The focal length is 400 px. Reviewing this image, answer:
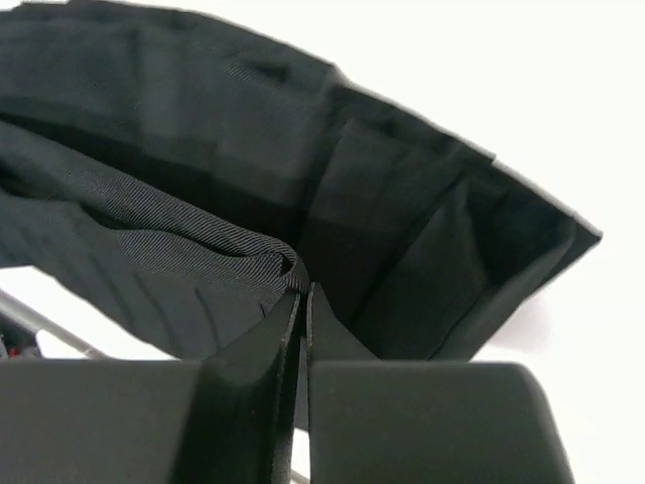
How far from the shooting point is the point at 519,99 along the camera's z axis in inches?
5.87

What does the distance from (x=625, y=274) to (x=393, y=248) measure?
3.67 inches

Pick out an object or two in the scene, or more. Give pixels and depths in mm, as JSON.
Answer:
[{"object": "fabric", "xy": [403, 223], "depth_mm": 181}]

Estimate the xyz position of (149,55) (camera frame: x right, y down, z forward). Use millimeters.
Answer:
(-94, -104, 211)

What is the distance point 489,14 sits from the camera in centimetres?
14.3

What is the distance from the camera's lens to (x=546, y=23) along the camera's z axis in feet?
0.447

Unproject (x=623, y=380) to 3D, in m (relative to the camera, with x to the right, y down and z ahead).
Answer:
(0.133, 0.059, 0.173)

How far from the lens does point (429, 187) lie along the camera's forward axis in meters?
0.172

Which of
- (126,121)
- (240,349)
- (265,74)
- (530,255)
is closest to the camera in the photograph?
(240,349)

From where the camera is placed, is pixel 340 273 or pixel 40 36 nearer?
pixel 340 273

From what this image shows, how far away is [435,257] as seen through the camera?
6.92 inches

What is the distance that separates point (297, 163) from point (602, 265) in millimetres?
139

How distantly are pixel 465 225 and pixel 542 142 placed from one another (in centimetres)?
4.3

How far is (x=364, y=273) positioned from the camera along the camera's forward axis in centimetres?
19.4

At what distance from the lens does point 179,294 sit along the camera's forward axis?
0.220 m

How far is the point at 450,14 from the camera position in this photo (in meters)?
0.148

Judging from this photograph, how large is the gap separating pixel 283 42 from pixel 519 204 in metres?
0.128

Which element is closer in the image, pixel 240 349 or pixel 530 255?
pixel 240 349
